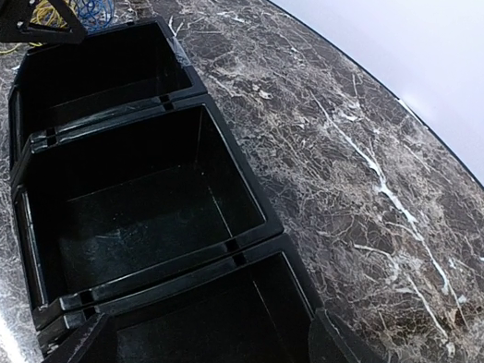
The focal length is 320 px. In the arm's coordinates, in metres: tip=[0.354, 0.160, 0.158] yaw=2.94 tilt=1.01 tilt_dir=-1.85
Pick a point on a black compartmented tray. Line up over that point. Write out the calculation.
Black compartmented tray: at (129, 67)
Where the gripper would land: (190, 340)
Offset right in the picture ≈ -0.076 m
Offset up in the picture ≈ 0.256 m
Picture right, in the arm's axes = (cos(yaw), sin(yaw)) = (cos(2.94), sin(2.94)) = (-0.980, 0.200)
Picture up, in the arm's axes = (-sin(yaw), cos(yaw)) = (-0.200, -0.980)
Move = offset right × picture right + offset up × picture up = -0.076 × (-0.980, 0.200) + 0.256 × (-0.200, -0.980) = (0.023, -0.266) m
Goal = tip + move = (0.354, 0.160) + (0.023, -0.266) = (0.377, -0.106) m
Length of the move = √(0.023² + (-0.266)²) = 0.267 m
Already lined up (within 0.02 m)? 0.267 ≥ 0.02, so no
